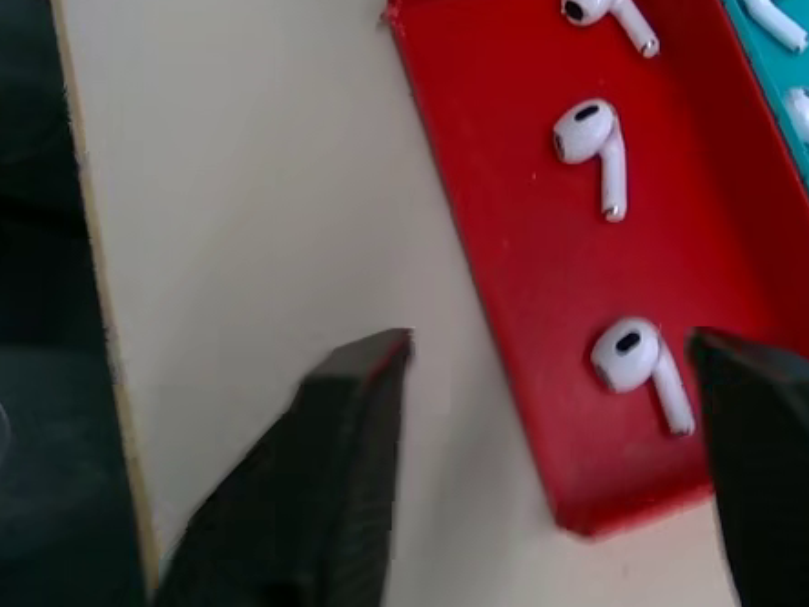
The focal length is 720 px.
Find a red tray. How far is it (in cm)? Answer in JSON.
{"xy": [720, 246], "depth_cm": 21.7}
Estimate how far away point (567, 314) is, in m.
0.206
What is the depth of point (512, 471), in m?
0.198
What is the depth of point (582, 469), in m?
0.194
